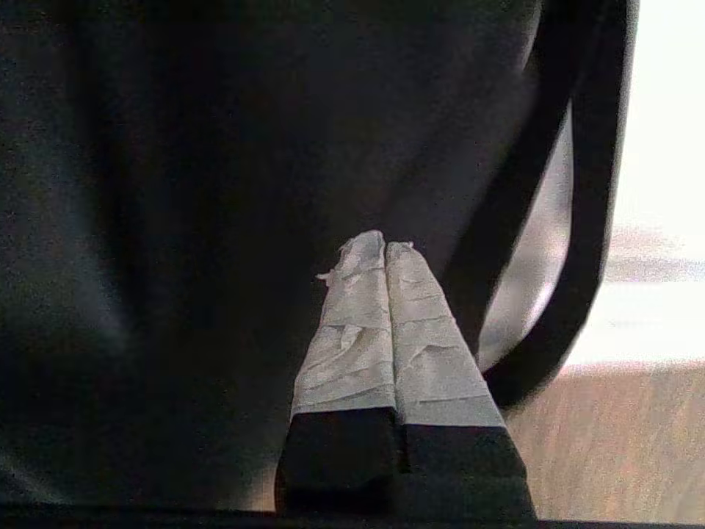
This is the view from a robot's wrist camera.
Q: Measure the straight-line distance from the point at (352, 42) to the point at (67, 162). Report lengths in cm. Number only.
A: 15.1
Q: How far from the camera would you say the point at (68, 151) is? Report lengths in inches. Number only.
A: 8.6
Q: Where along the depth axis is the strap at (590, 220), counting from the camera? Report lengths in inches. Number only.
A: 12.5
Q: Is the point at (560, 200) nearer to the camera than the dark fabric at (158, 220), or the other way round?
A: dark fabric at (158, 220)
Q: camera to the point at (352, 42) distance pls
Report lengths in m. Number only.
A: 0.240
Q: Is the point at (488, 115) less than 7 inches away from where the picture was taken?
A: No.
